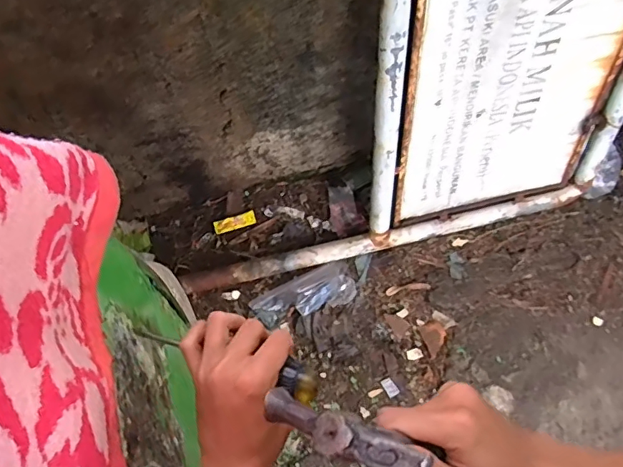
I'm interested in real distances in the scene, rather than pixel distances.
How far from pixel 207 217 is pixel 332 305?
0.453m

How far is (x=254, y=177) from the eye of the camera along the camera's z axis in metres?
1.468

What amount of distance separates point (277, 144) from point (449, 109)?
1.480ft

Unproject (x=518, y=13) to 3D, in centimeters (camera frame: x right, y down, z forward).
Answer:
(42.1, -44.8, 106.9)

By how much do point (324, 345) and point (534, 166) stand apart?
0.758 meters

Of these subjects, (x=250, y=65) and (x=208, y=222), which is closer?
(x=250, y=65)

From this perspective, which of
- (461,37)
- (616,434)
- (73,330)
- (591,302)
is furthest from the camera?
(591,302)

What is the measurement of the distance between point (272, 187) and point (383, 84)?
0.557 meters

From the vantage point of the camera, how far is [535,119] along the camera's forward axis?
1.297m

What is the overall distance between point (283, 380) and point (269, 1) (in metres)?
0.844

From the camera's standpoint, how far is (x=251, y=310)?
1.432 m

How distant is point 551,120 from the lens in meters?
1.304

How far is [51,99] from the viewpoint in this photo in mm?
1059

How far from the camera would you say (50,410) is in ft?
0.904

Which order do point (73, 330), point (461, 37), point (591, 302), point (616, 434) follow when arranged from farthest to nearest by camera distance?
point (591, 302) → point (616, 434) → point (461, 37) → point (73, 330)

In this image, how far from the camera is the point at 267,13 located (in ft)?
3.354

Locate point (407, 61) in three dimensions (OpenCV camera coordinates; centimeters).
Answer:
(19.3, -34.8, 105.3)

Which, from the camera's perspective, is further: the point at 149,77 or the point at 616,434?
the point at 616,434

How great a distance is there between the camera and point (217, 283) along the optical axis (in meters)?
1.369

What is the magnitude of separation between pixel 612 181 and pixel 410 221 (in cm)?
64.4

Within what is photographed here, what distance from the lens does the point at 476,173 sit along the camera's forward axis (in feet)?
4.571

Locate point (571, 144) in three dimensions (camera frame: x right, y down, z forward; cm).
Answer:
(68.2, -23.5, 138.1)

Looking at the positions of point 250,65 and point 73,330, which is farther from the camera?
point 250,65
